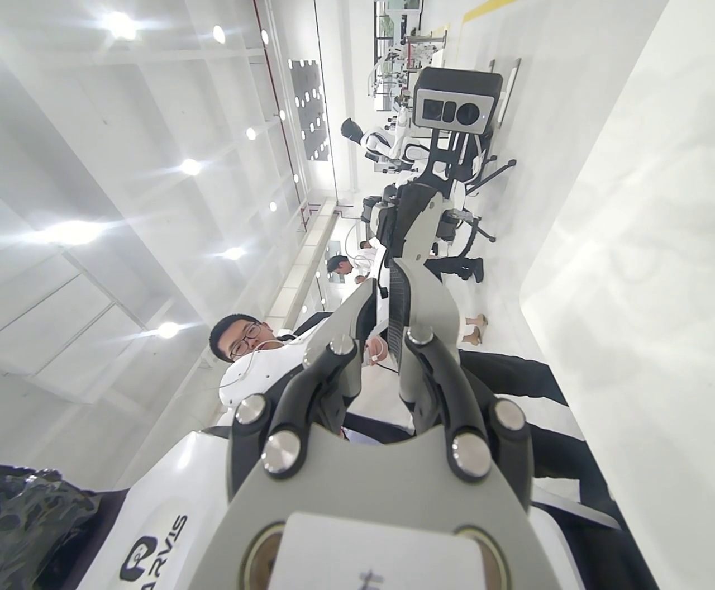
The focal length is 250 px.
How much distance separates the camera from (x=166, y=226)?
3.629m

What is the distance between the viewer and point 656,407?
0.882ft

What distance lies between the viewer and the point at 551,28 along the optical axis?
1585 millimetres

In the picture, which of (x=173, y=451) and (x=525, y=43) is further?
(x=525, y=43)

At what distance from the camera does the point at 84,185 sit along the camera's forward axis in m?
2.842

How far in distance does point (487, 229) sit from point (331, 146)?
5.453 metres

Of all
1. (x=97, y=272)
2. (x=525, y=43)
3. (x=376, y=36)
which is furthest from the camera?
(x=376, y=36)

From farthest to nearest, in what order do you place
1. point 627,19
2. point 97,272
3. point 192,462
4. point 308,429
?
point 97,272
point 627,19
point 192,462
point 308,429

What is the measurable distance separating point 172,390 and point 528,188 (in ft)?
17.404

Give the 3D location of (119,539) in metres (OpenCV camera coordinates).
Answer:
(-0.294, 0.300, 0.277)

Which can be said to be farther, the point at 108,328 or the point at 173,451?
the point at 108,328

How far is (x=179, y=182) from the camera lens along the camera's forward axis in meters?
3.768

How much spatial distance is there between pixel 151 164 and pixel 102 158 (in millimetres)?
518

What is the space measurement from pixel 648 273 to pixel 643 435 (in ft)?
0.601

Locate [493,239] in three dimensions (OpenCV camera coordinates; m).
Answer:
(1.072, -0.337, 2.321)

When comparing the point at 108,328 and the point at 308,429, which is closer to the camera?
the point at 308,429

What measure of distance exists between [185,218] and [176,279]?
38.04 inches

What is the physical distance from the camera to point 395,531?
47 mm

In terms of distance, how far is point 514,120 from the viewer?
2037mm

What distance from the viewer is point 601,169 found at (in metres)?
0.362

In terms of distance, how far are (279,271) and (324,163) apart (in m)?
3.157

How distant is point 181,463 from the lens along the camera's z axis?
354 mm

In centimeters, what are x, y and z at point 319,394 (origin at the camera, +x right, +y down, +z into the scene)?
(-1.8, 3.6, 7.6)
